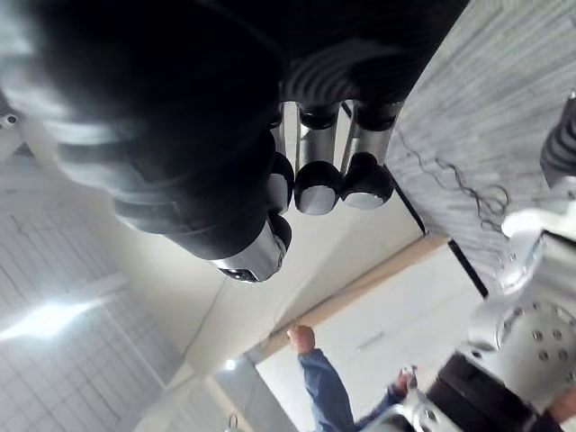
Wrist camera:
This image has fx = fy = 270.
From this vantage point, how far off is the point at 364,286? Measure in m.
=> 1.567 m
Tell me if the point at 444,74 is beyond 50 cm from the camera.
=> yes
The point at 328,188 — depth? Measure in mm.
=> 126 mm
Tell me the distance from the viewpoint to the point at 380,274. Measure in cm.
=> 155.7 cm
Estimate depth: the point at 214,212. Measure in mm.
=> 70 mm
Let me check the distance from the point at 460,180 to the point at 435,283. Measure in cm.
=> 62.2 cm
